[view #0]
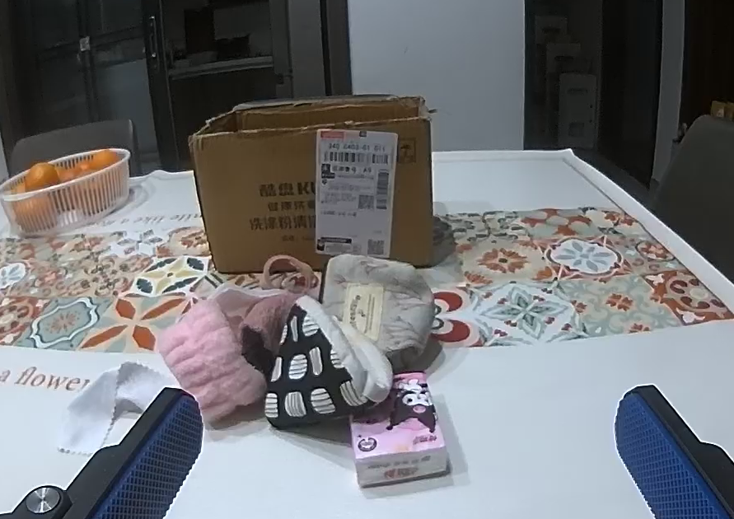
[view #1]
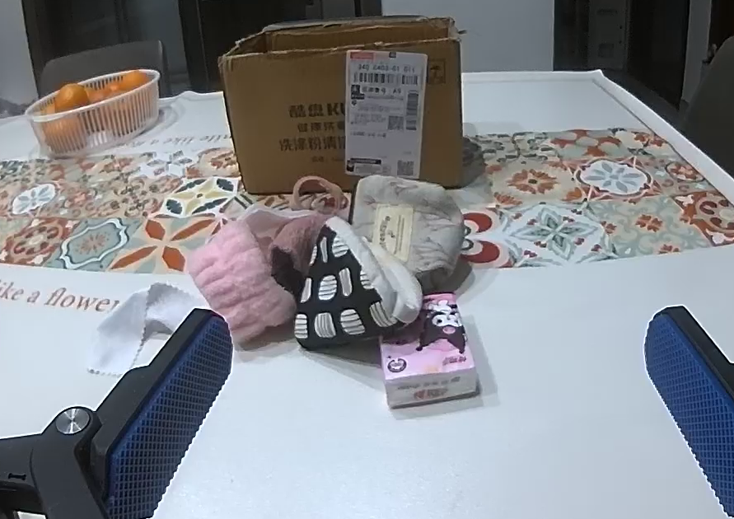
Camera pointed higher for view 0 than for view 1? yes
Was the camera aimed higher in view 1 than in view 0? no
